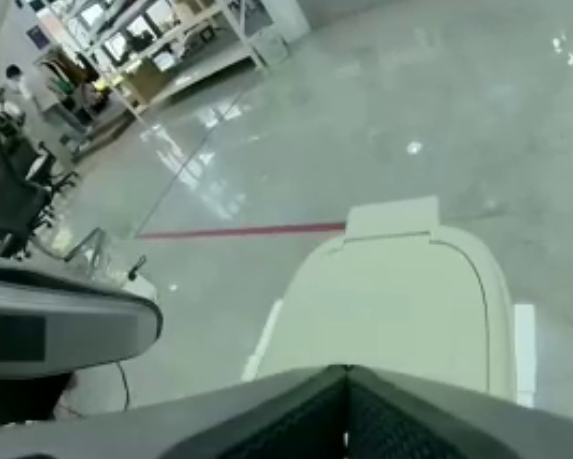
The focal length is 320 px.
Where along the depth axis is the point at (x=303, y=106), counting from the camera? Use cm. 159.7 cm.
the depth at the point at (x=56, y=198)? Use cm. 404.8 cm.
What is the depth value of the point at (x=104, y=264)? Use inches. 66.6 in.
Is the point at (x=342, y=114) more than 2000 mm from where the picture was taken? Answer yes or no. No.
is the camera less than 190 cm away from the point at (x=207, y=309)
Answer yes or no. Yes.
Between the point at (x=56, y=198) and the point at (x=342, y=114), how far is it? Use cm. 430.7 cm.
